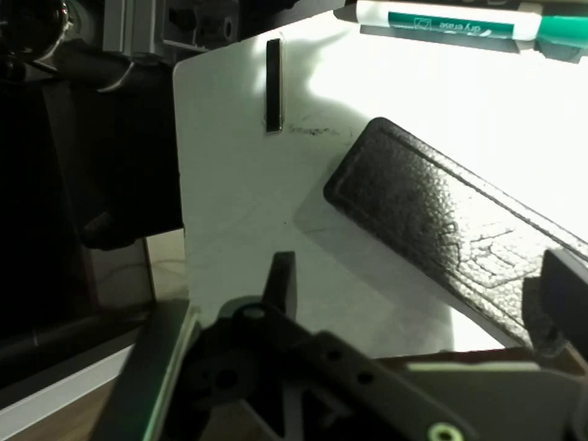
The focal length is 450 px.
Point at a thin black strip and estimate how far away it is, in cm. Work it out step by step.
Position in the image: (274, 85)
Endpoints: (273, 39), (273, 131)
Size in the image = 131 − 39 = 92 px
True size ≈ 5.6 cm
Distance = focal length × true size / size in the image = 450 × 5.6 / 92 = 27.4 cm
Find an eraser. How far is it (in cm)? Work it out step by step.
Position in the image: (402, 195)
Endpoints: (436, 281), (499, 190)
Size in the image = √((499 − 436)² + (281 − 190)²) = 111 px
True size ≈ 5.0 cm
Distance = focal length × true size / size in the image = 450 × 5.0 / 111 = 20.3 cm
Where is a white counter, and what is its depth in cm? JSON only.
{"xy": [229, 184], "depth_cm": 27.4}
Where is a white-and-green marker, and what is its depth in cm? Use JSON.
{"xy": [462, 24], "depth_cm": 22.5}
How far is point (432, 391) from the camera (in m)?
0.087
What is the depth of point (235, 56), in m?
0.277
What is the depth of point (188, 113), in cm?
28.7
